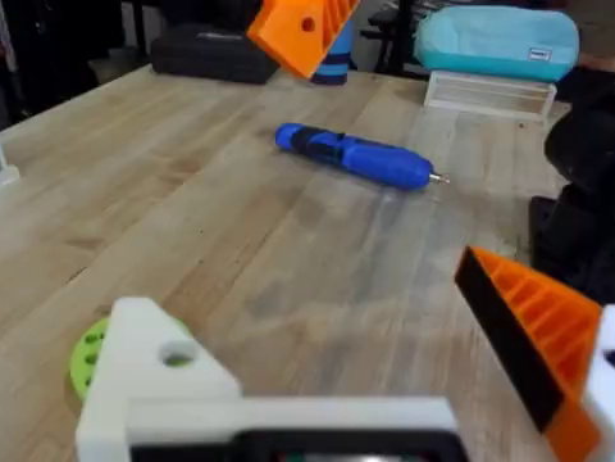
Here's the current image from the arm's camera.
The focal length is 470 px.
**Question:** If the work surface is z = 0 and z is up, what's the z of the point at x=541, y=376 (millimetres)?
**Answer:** 206mm

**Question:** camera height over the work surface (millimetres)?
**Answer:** 286mm

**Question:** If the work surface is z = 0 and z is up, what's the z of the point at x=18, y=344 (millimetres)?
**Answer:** 0mm

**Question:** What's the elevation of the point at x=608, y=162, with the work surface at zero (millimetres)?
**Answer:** 134mm

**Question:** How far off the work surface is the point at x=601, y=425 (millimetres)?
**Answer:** 215mm

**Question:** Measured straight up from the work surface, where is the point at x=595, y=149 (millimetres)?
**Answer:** 138mm

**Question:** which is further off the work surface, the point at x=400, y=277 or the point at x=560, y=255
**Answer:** the point at x=560, y=255

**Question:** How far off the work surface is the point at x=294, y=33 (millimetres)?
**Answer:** 225mm

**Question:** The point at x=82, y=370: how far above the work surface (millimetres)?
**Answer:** 19mm

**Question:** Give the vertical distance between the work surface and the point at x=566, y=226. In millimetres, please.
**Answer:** 55mm

